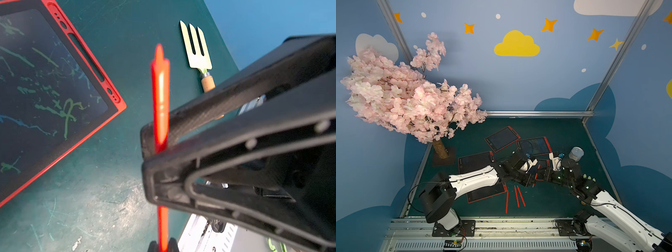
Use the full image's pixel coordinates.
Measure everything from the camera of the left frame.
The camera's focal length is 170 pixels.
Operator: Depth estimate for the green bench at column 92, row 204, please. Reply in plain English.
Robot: The camera is separated from the green bench at column 92, row 204 by 18cm.
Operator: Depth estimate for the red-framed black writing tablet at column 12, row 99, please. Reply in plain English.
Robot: The camera is separated from the red-framed black writing tablet at column 12, row 99 by 16cm.
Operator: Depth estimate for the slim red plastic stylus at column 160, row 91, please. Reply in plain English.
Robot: The camera is separated from the slim red plastic stylus at column 160, row 91 by 5cm.
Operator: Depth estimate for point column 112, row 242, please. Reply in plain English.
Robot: The camera is separated from point column 112, row 242 by 19cm.
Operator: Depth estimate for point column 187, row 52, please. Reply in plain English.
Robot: The camera is separated from point column 187, row 52 by 34cm.
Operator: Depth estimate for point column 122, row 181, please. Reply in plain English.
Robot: The camera is separated from point column 122, row 181 by 21cm.
